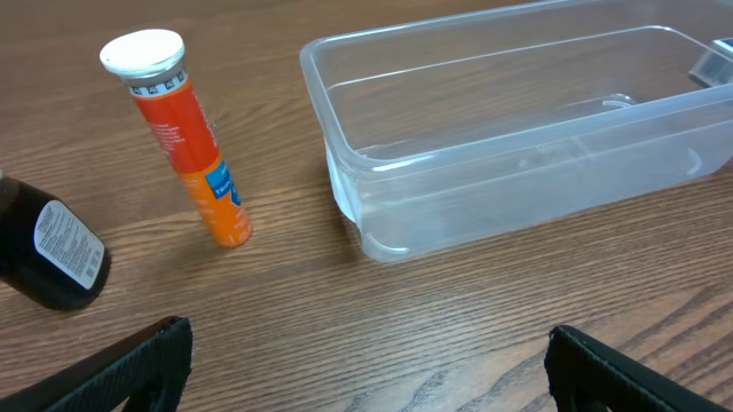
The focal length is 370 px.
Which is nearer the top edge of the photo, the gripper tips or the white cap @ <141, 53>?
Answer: The white cap @ <141, 53> is closer to the top edge than the gripper tips.
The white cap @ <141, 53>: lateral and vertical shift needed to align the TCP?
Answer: Approximately 9.7 cm to the left and 6.2 cm up.
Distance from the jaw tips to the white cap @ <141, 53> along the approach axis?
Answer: 10.1 cm ahead.
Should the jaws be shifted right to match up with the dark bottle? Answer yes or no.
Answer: No.
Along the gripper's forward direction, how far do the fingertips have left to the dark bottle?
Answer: Approximately 10.0 cm.
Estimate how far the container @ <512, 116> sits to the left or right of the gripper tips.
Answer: My estimate is 13.3 cm to the right.
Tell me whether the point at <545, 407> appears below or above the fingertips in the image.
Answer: The point at <545, 407> appears below the fingertips in the image.
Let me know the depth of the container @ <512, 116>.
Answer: The depth is 34.2 cm.
